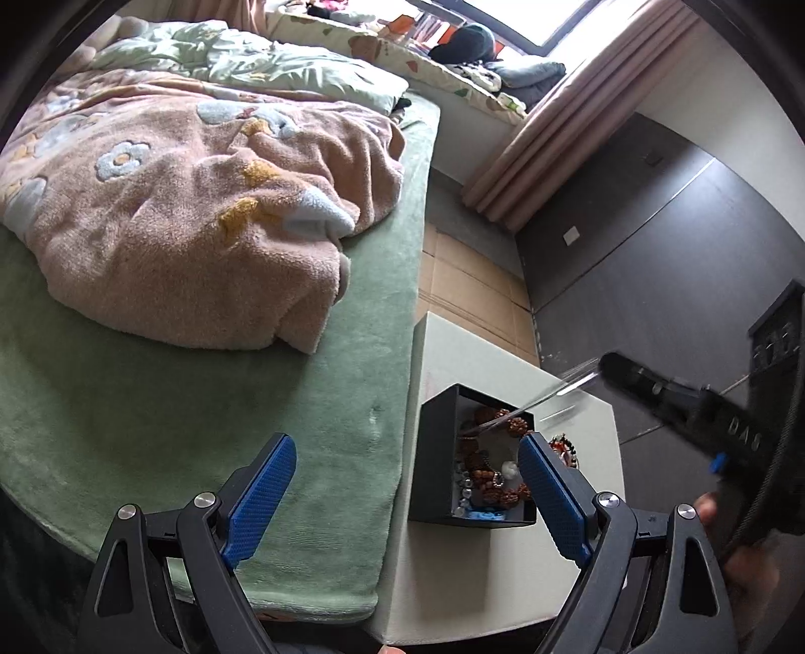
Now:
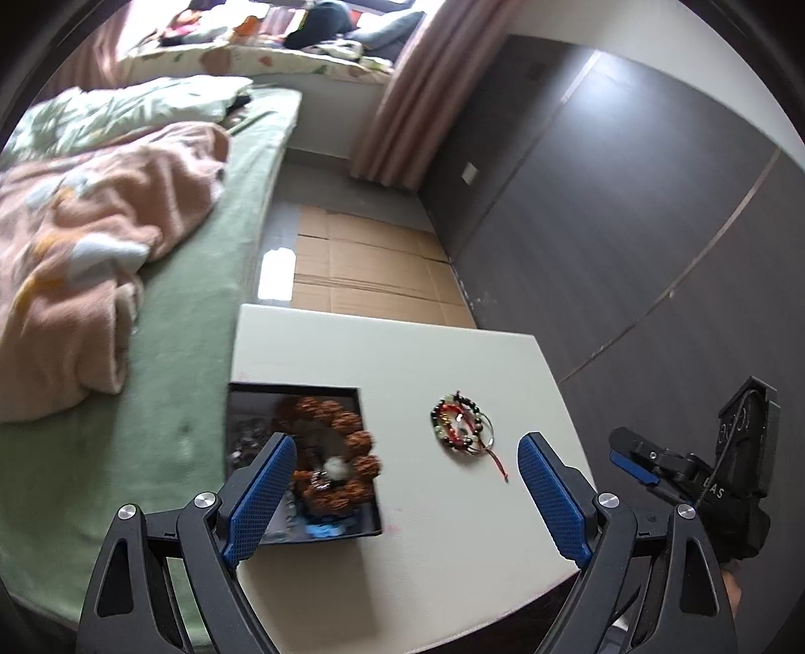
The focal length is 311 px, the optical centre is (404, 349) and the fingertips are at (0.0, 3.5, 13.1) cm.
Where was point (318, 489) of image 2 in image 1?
[494, 485]
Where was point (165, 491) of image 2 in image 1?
[347, 461]
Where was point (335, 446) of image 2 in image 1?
[497, 453]
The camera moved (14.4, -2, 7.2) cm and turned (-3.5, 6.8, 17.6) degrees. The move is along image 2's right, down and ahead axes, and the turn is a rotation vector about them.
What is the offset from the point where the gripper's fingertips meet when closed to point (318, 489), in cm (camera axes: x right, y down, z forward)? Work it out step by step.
Same point in image 1: (494, 485)
Lens distortion: too large to triangulate
Depth ~ 20.0 cm
Right of the camera ~ -6.2 cm
Down from the camera ~ 10.0 cm
Offset = (right, down, depth) - fingertips = (-6.2, 10.0, 20.0) - (0.0, 3.5, 13.1) = (-6.2, 6.5, 6.9) cm
Between the fingers? no
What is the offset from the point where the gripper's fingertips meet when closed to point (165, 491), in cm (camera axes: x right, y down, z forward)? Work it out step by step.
Same point in image 1: (347, 461)
Lens distortion: too large to triangulate
Depth ~ 17.3 cm
Right of the camera ~ -19.2 cm
Down from the camera ~ 11.3 cm
Offset = (right, down, depth) - fingertips = (-19.2, 11.3, 17.3) - (0.0, 3.5, 13.1) = (-19.2, 7.8, 4.2) cm
Between the fingers? no
